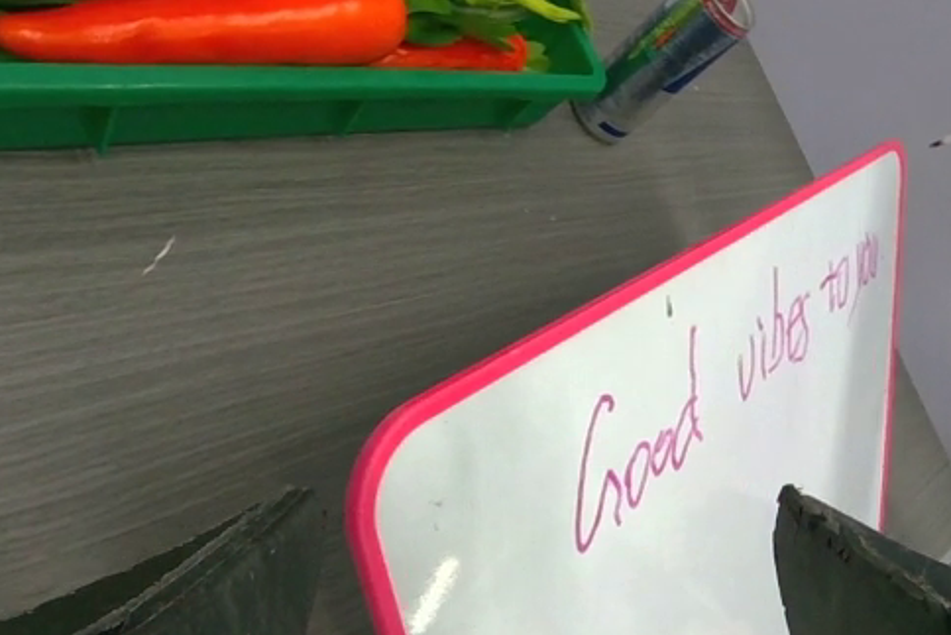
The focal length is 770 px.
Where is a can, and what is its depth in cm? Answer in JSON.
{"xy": [704, 20], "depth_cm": 49.4}
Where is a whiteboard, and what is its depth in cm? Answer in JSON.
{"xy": [564, 512], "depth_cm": 24.4}
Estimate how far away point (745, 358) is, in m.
0.328
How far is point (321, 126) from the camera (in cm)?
40.7
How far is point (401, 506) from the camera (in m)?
0.188
